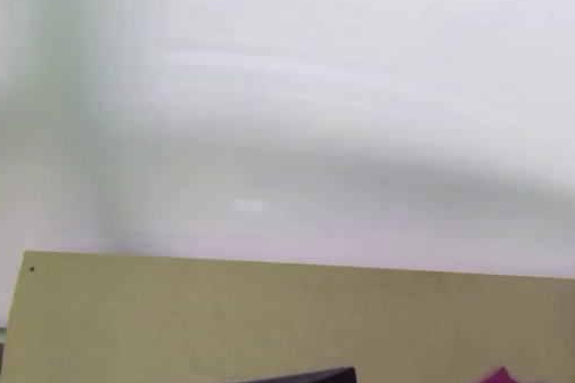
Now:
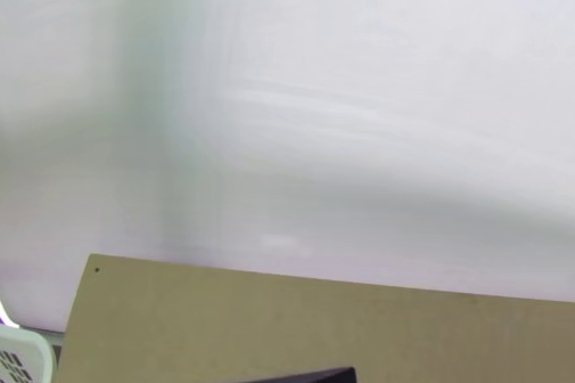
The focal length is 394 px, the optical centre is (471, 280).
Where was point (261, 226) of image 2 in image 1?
[206, 205]
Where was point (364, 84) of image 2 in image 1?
[313, 39]
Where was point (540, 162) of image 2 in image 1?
[519, 126]
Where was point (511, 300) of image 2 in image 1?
[485, 277]
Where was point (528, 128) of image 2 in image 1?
[507, 87]
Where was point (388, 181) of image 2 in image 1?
[345, 150]
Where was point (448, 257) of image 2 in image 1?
[415, 231]
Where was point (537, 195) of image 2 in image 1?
[515, 163]
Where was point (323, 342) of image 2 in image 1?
[276, 335]
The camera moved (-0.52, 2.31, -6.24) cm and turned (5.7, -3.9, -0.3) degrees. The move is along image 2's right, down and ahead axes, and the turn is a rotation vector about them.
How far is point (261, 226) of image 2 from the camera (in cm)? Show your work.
In image 1: (206, 205)
Lens distortion: too large to triangulate
Depth by eye ≈ 48.8 cm
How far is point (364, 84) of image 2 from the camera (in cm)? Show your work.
In image 1: (313, 39)
Lens distortion: too large to triangulate
Depth by eye ≈ 37.4 cm
